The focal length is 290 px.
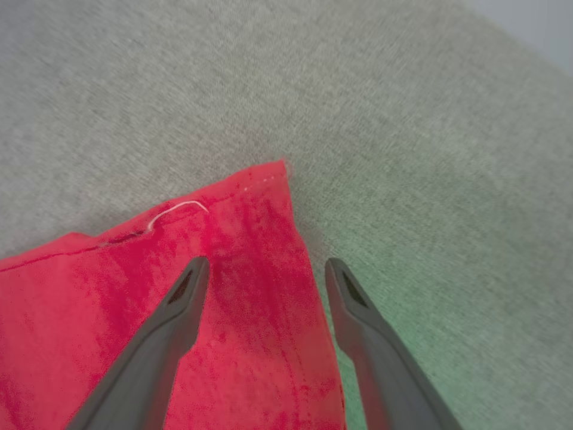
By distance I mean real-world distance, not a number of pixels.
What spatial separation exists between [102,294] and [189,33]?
4.90 inches

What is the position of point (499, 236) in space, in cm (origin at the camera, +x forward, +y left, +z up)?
(13.1, -9.1, -0.9)

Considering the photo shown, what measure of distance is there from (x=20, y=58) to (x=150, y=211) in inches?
3.82

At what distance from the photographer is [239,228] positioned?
0.123 meters

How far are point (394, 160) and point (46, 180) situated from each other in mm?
157

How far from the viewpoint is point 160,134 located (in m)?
0.129

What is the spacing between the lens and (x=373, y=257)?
131 mm

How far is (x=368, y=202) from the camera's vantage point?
0.132 metres

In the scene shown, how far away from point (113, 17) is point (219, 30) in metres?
0.051

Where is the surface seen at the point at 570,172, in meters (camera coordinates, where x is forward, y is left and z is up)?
(0.133, -0.125, 0.018)

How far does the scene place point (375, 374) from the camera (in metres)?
0.067

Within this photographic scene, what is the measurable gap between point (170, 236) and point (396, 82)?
122 mm

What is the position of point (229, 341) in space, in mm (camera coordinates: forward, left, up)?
(125, 25, -55)

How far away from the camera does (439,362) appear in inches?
5.00

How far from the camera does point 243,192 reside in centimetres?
12.4

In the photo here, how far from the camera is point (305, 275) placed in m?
0.126

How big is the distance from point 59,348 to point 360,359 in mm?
128

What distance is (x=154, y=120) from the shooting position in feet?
0.424
